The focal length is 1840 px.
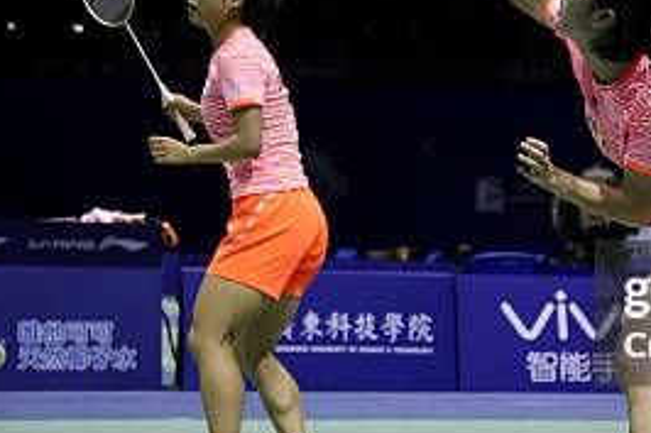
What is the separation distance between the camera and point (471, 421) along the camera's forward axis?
10613 millimetres

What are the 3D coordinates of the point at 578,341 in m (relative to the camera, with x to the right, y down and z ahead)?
(1.78, 0.88, 12.85)

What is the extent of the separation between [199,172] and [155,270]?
13014mm

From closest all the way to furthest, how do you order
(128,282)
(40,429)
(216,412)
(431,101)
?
(216,412), (40,429), (128,282), (431,101)

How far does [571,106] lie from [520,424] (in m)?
14.9

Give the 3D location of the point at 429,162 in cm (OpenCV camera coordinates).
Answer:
(144, -75, 2550)

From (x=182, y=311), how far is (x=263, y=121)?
21.5ft

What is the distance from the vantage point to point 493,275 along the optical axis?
12.9m

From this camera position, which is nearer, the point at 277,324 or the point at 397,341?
the point at 277,324

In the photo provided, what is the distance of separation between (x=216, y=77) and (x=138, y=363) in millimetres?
6797

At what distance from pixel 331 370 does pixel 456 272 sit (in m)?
1.21

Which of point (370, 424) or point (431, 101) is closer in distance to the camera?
point (370, 424)

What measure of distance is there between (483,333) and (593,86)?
824 centimetres

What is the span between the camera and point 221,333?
19.5 ft

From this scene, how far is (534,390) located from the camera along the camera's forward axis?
12803 millimetres

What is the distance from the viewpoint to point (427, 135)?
25.5 m

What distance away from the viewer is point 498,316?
1290cm

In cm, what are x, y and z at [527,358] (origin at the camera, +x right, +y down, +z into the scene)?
(141, 99, 1285)

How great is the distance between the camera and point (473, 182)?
2548cm

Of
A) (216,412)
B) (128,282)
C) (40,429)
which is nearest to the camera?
(216,412)

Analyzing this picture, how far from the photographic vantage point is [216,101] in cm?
607

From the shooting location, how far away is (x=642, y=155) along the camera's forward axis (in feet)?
15.0
